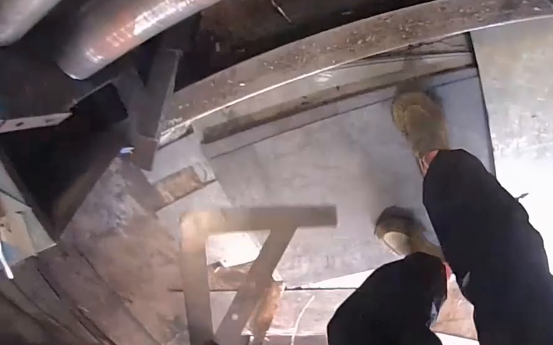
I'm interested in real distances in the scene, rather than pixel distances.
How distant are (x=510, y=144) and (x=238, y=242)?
2.851 ft

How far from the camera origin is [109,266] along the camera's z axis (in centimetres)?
134.5

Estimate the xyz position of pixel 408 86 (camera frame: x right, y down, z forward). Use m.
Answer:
(0.288, -0.198, 0.810)

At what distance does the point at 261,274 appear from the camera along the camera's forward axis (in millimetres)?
614

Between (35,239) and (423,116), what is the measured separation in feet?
2.811

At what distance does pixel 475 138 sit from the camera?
80.4cm

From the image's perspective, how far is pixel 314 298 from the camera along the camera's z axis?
1270 mm

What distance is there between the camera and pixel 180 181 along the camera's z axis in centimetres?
112.7

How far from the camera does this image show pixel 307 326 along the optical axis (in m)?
1.324

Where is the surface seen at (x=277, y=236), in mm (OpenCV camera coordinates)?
(1, 104, 624)

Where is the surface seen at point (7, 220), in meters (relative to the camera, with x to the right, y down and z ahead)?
(-0.549, 0.074, 0.630)

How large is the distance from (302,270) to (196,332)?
0.651 m

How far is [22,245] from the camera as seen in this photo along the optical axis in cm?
64.2

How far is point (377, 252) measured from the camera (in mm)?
1039

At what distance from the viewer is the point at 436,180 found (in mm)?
668
